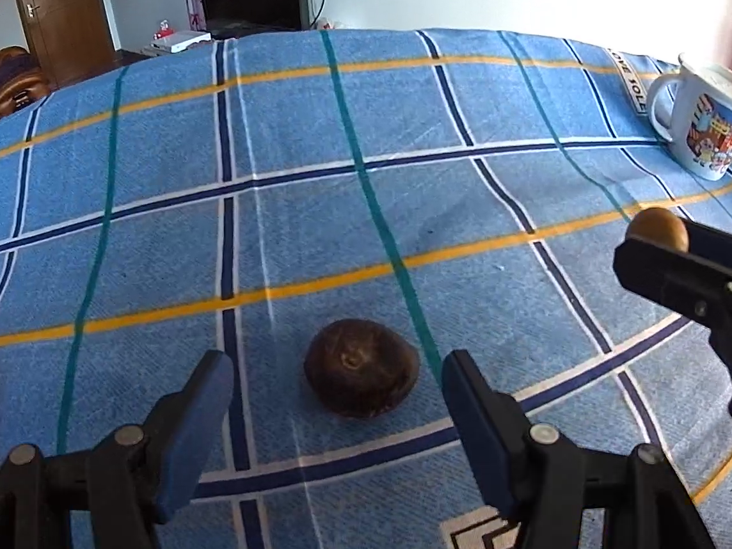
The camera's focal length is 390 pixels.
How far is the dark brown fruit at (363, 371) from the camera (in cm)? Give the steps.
Real span ≈ 3.6 cm
Edges: (310, 344), (409, 394)
Span in the image = √((409 − 310)² + (394 − 344)²) = 111 px
Distance from the camera = focal length × real span / span in the image = 390 × 3.6 / 111 = 12.6 cm
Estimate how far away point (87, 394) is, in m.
0.133
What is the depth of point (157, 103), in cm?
23.1
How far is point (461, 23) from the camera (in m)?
1.036
